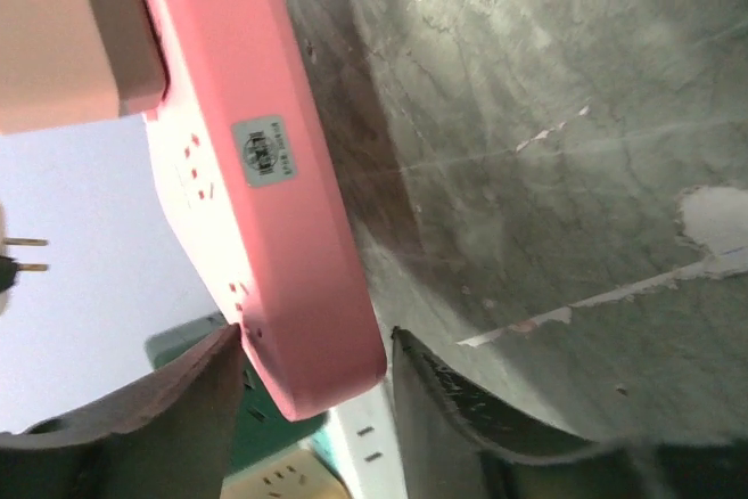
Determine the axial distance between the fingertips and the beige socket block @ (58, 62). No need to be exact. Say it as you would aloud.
Three centimetres.
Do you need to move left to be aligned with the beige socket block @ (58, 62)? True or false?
True.
